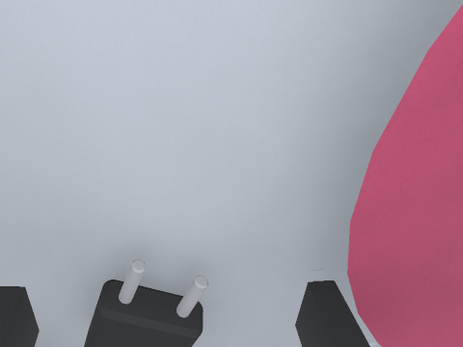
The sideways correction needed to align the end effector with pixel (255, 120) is 2 cm to the right.
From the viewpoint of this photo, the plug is 12 cm away.
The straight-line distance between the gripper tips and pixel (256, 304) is 4 cm.
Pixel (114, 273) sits 12 cm from the camera.
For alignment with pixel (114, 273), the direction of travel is left.
